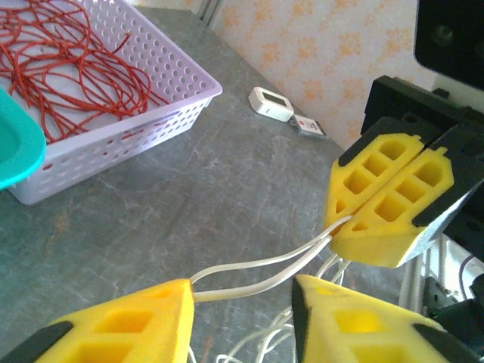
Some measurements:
Is the tool tip closer to the teal basket at (23,140) or the lilac perforated plastic basket at (76,158)? The teal basket
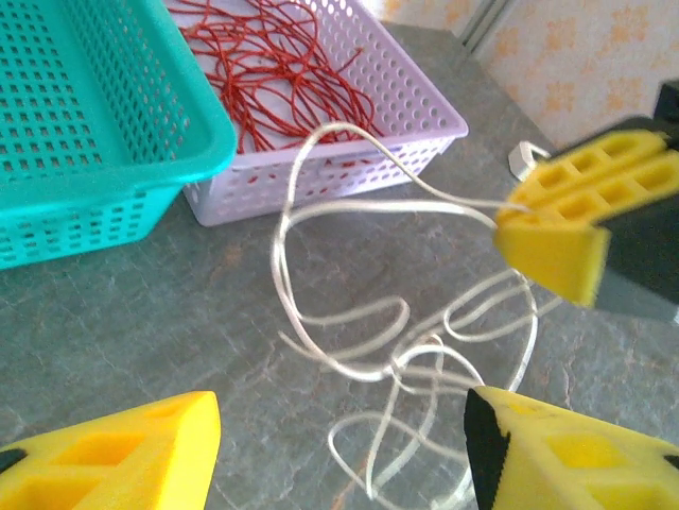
Is the tool tip closer to the teal basket at (114,119) or the lilac basket at (418,122)? The teal basket
